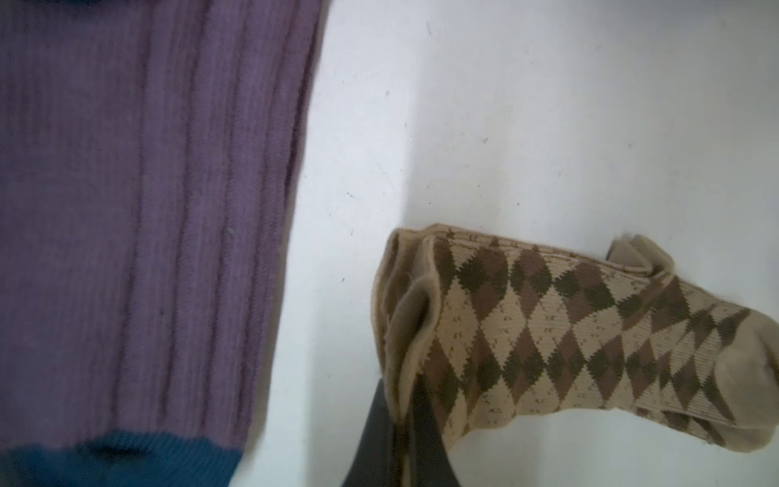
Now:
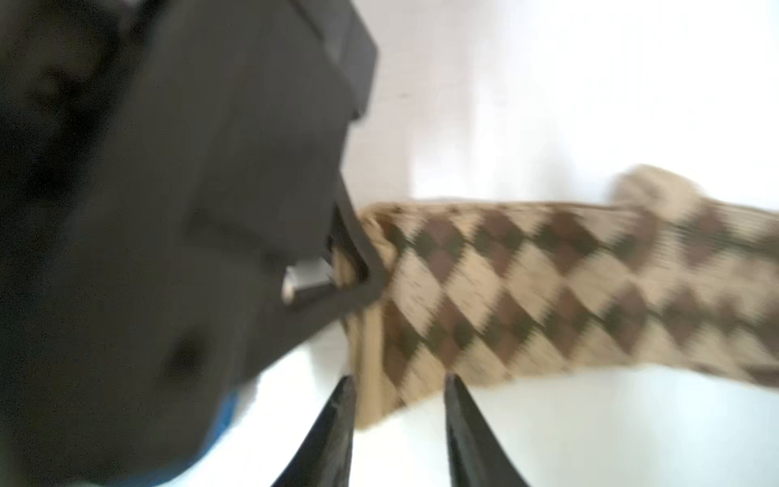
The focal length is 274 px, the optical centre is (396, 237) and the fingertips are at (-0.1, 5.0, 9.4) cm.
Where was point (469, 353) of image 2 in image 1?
[490, 392]
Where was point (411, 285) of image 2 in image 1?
[454, 320]
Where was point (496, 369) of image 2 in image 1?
[508, 408]
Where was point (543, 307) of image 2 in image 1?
[553, 350]
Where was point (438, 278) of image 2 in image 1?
[478, 314]
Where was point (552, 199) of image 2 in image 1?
[574, 250]
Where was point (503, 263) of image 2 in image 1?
[530, 303]
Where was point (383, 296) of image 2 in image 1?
[430, 333]
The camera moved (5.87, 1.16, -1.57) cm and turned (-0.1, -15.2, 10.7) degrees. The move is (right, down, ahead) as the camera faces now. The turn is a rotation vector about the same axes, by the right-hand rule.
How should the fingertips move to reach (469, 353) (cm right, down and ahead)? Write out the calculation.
In image 1: (490, 392)
Lens distortion: small
With the camera's turn undone = (490, 392) rotated by (0.1, 15.2, -10.7) degrees = (615, 385)
Parallax in x = 615 - 469 = 146 px
Pixels from centre = 615 - 396 = 219 px
Depth = (focal length * move right - pixels from centre * move ahead) / parallax = (274 * 5.87 - 219 * (-1.57)) / 146 = (1608.38 - (-343.83)) / 146 = 1952.21 / 146 = 13.4 cm
Right of the camera ~ 3.6 cm
Down from the camera ~ 5.3 cm
From the fingertips = (right, down, depth) - fingertips = (3.6, 5.3, 13.4) - (-0.1, 5.0, 9.4) = (3.7, 0.3, 4.0) cm
Between the fingers? no
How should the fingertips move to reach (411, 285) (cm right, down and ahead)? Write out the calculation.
In image 1: (454, 320)
Lens distortion: small
With the camera's turn undone = (454, 320) rotated by (0.1, 15.2, -10.7) degrees = (553, 308)
Parallax in x = 553 - 411 = 142 px
Pixels from centre = 553 - 396 = 157 px
Depth = (focal length * move right - pixels from centre * move ahead) / parallax = (274 * 5.87 - 157 * (-1.57)) / 142 = (1608.38 - (-246.49)) / 142 = 1854.87 / 142 = 13.1 cm
Right of the camera = (x - centre x) * depth / focal length = (411 - 396) * 13.1 / 274 = 0.7 cm
Down from the camera = (y - centre y) * depth / focal length = (285 - 237) * 13.1 / 274 = 2.3 cm
From the fingertips = (right, down, depth) - fingertips = (0.7, 2.3, 13.1) - (-0.1, 5.0, 9.4) = (0.8, -2.7, 3.7) cm
Between the fingers? no
